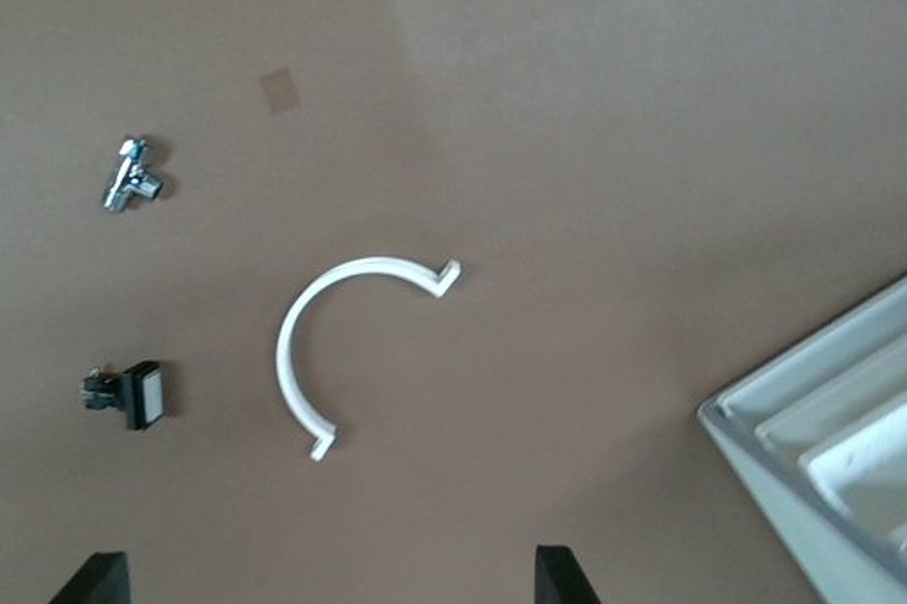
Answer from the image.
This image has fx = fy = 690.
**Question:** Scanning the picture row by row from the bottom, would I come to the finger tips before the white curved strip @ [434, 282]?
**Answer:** Yes.

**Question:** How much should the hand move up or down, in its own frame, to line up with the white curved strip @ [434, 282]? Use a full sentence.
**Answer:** Relative to where the jaws point in the wrist view, the white curved strip @ [434, 282] is 4.5 cm up.

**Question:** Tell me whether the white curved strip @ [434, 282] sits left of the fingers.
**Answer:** No.

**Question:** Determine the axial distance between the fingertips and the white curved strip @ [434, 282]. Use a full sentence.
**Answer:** The along-axis distance from the fingertips to the white curved strip @ [434, 282] works out to 38.2 cm.

